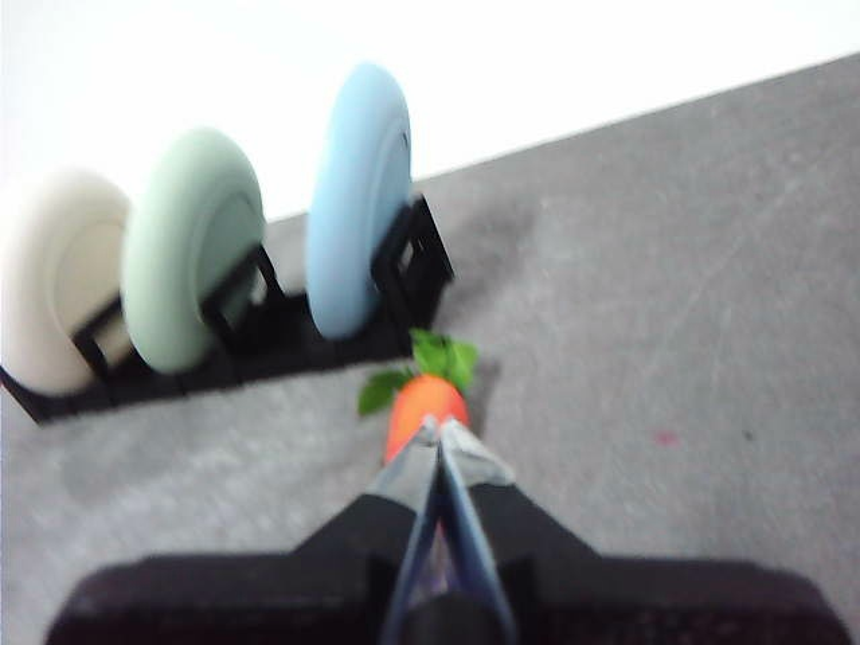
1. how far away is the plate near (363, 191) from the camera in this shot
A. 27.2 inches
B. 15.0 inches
B.
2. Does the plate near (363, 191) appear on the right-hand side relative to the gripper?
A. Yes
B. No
B.
